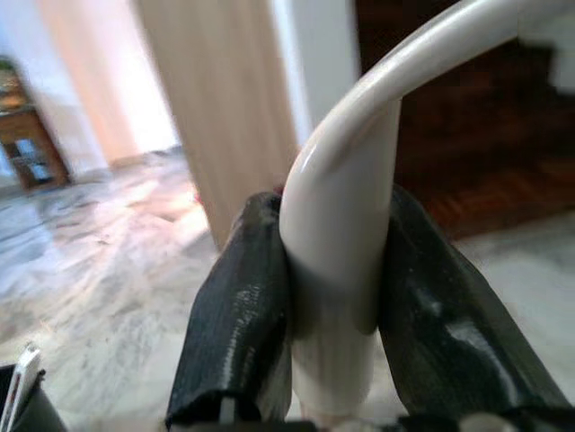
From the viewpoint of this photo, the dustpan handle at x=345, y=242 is 6 cm away.
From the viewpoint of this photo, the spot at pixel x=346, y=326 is 8 cm away.
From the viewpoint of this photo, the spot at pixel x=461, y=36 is 7 cm away.
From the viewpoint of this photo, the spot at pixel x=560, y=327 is 92 cm away.
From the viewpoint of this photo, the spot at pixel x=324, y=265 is 7 cm away.
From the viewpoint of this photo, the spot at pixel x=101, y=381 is 107 cm away.
